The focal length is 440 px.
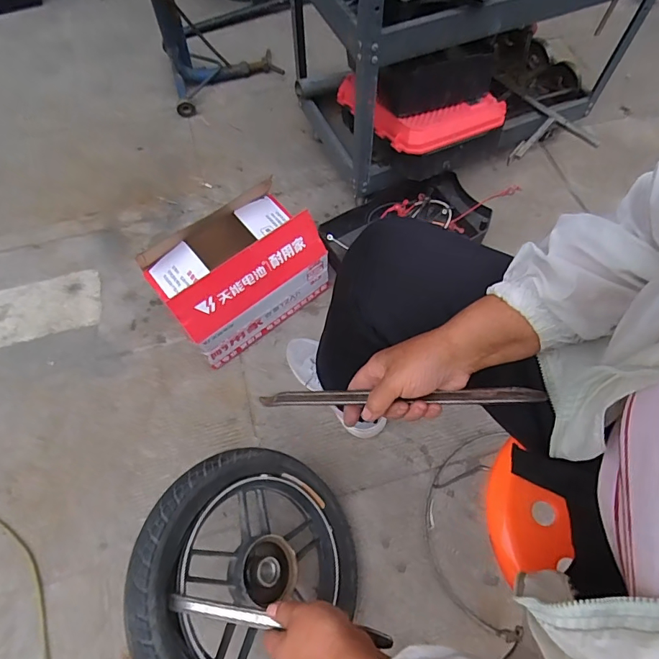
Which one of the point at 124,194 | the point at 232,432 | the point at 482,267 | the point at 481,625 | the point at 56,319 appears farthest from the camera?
the point at 124,194

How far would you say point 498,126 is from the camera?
94.1 cm

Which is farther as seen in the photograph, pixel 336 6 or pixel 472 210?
pixel 472 210

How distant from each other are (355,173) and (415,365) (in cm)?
74.3

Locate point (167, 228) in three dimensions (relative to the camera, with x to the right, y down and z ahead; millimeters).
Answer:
(-392, -244, 1082)

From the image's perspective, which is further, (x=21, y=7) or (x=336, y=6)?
(x=21, y=7)

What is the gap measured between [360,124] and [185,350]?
0.601 meters

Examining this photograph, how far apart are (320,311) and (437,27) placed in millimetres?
562

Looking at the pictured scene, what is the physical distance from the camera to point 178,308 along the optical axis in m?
0.762

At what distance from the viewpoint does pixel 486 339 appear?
39.0cm

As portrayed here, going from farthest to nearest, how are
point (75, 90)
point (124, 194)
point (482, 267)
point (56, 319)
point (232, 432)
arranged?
point (75, 90) → point (124, 194) → point (56, 319) → point (232, 432) → point (482, 267)

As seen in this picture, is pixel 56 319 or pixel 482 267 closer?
pixel 482 267

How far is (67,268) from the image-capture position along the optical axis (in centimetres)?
106.3

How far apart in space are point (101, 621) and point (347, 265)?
729 mm

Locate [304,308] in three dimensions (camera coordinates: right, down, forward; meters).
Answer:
(-0.054, -0.047, 0.985)

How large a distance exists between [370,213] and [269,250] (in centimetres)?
35.2

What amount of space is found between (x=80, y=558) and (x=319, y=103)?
1.094 meters

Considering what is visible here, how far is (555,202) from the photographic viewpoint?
1.108 metres

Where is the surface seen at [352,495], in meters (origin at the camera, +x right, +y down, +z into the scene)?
(0.043, 0.303, 0.803)

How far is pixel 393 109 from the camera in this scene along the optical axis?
945 millimetres

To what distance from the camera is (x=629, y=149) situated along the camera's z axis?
4.072 feet

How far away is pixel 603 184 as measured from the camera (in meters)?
1.171

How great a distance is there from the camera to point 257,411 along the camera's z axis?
88.2 centimetres
